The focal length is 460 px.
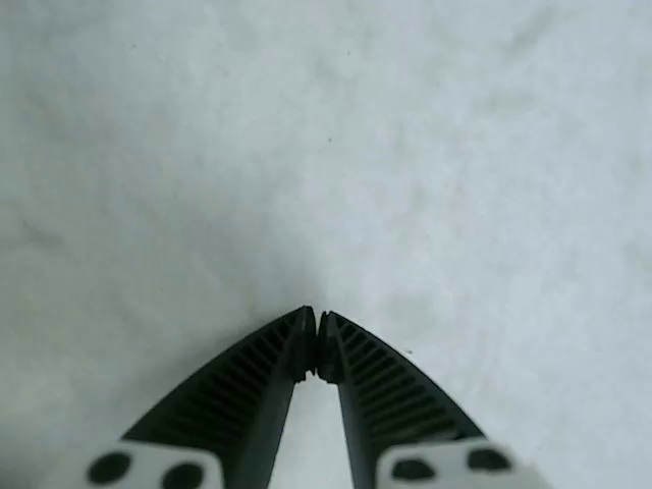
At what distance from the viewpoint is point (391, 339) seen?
15.8 centimetres

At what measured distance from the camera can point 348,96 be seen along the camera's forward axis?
0.487 ft

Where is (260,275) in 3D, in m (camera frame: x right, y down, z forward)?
(-0.019, 0.012, 0.148)

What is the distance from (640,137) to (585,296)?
0.201 ft

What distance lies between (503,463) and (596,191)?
0.126 meters

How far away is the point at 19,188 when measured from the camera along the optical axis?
13.3 cm

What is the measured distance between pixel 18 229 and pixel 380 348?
10.8cm

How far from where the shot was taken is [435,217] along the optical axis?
0.158 m

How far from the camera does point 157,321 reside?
142 millimetres

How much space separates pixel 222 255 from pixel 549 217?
115mm

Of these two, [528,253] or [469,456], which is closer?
[469,456]

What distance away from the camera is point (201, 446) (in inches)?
3.23

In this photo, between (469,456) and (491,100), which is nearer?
(469,456)

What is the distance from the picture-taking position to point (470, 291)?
16.2cm

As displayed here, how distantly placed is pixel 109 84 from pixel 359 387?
0.360 ft

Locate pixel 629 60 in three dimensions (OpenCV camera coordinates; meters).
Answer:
(0.110, -0.063, 0.164)

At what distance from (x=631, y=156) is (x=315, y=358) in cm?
13.6

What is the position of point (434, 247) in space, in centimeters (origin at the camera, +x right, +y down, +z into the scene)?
(3.9, 0.3, 15.8)

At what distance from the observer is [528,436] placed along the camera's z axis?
17.2 centimetres

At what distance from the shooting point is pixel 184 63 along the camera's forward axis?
0.139 metres
